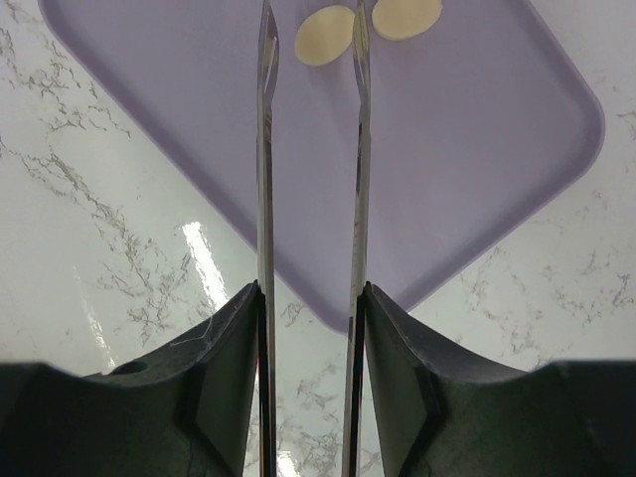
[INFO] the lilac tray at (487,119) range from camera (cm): 24.4
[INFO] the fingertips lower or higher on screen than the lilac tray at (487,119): lower
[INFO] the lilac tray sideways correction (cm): right by 11.1
